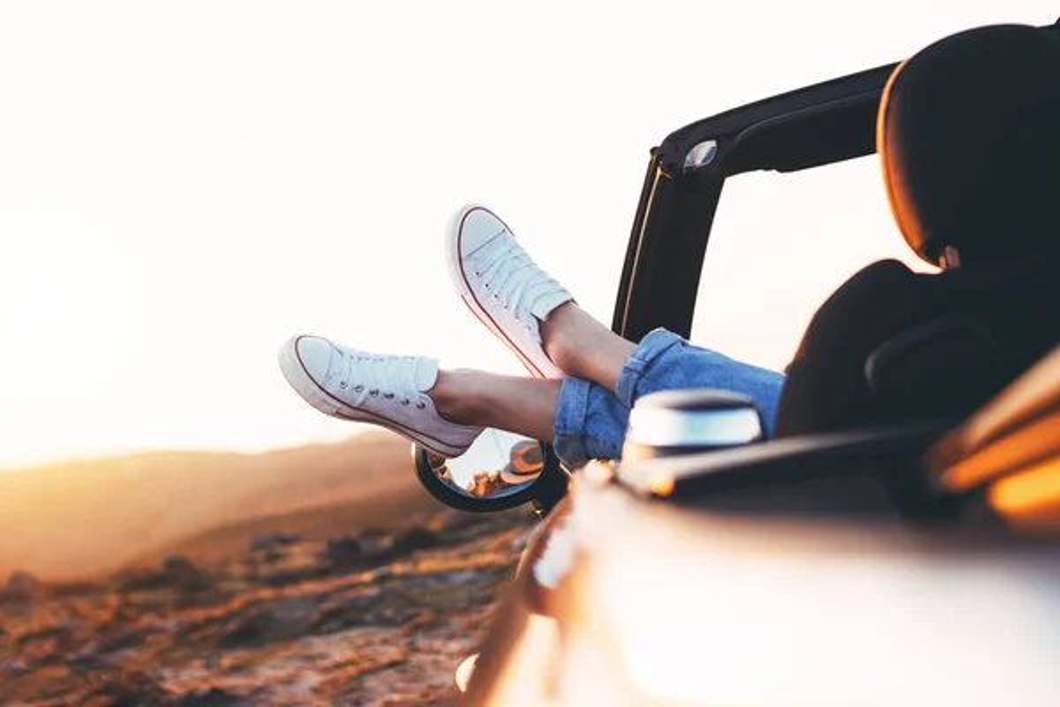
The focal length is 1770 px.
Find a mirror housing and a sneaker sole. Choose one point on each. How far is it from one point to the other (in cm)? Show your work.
Mirror housing: at (495, 474), depth: about 219.0 cm
Sneaker sole: at (348, 410), depth: about 227.5 cm
Offset across the image: about 20.5 cm
Depth offset = 227.5 - 219.0 = 8.5 cm
Straight-line distance = sqrt(offset across the image^2 + depth offset^2) = sqrt(20.5^2 + 8.5^2) = 22.2 cm
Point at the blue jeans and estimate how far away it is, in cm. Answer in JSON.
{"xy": [643, 377], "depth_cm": 200.6}
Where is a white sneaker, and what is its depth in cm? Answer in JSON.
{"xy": [373, 391], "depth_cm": 223.8}
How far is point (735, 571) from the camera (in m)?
1.20
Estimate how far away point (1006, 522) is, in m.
1.15
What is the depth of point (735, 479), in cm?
122.6
